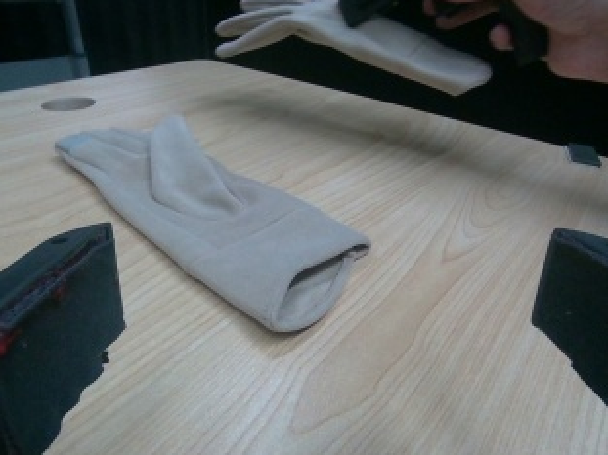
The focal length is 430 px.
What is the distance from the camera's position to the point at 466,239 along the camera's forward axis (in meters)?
0.247

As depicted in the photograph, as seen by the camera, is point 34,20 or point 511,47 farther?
point 34,20

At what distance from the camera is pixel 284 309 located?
18.9 cm

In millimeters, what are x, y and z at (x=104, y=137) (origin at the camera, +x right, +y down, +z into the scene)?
(-145, -65, 302)

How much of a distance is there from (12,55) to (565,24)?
136.0 centimetres

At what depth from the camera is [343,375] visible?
0.525ft

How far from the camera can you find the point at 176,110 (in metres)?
0.416

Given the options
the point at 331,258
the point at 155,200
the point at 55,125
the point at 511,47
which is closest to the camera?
the point at 331,258

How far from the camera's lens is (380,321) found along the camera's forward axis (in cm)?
18.6

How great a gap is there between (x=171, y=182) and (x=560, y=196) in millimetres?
264

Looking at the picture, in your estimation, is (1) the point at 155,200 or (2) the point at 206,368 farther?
(1) the point at 155,200

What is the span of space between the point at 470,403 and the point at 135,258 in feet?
0.534

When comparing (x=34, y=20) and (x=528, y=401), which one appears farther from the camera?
(x=34, y=20)

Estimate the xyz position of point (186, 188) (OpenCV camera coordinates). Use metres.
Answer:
(-0.074, -0.025, 0.265)

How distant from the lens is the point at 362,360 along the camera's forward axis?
0.549 ft

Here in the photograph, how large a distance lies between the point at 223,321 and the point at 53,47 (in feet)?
4.461

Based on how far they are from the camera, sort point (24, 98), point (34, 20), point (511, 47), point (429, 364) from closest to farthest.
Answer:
point (429, 364) < point (511, 47) < point (24, 98) < point (34, 20)

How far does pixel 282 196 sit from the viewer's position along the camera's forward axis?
0.267 metres

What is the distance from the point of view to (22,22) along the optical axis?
3.709 ft

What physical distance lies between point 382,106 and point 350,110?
1.65 inches

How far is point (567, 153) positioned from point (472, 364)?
282 millimetres

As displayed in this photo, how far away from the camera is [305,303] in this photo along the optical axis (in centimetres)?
19.3

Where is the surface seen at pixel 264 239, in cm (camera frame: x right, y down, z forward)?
(-2.2, 0.6, 23.4)
